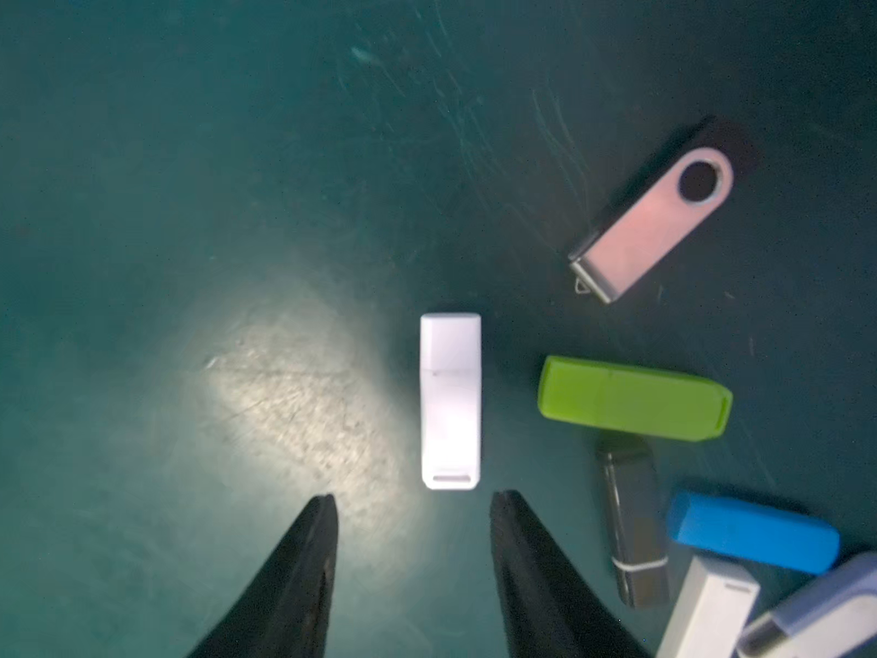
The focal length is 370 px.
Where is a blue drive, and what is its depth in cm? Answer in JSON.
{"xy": [729, 526], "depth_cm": 12.2}
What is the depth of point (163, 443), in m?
0.134
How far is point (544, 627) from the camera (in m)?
0.063
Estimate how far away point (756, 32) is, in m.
0.104
